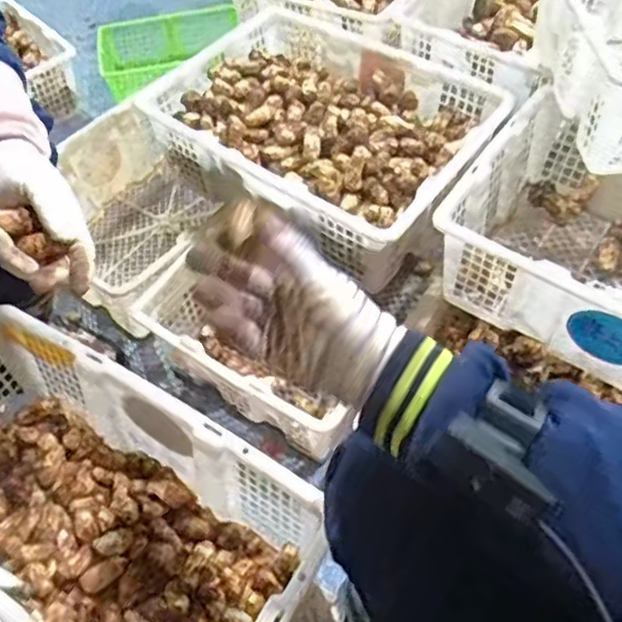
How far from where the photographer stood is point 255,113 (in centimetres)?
107.6

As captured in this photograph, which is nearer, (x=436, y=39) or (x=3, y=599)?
(x=3, y=599)

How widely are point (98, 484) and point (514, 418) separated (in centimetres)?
56.7

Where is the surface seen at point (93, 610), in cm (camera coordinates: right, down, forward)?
(-23.2, 31.7, 72.9)

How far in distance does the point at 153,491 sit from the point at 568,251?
27.37 inches

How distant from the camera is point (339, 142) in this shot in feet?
3.29

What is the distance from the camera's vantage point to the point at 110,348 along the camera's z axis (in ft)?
3.61

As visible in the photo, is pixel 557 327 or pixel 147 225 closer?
pixel 557 327

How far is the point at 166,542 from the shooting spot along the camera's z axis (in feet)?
2.51

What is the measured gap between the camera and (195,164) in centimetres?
108.2

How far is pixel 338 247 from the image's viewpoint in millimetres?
968

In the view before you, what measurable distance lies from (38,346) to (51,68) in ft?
2.96

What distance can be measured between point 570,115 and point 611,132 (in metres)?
0.15

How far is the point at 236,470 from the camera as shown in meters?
0.70

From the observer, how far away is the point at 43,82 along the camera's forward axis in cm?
146.4

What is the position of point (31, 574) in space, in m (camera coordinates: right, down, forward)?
(-0.296, 0.278, 0.721)

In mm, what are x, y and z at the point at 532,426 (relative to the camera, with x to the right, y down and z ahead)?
(131, 68, 413)

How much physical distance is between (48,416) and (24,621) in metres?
0.27

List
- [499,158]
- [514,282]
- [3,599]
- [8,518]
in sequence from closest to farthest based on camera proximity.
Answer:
[3,599], [8,518], [514,282], [499,158]

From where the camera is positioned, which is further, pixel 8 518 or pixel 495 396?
pixel 8 518

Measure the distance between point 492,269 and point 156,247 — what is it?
677 mm

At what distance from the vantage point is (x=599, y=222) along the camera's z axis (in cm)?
109.8

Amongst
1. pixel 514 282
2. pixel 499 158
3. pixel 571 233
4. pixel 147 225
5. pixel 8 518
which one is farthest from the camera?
pixel 147 225
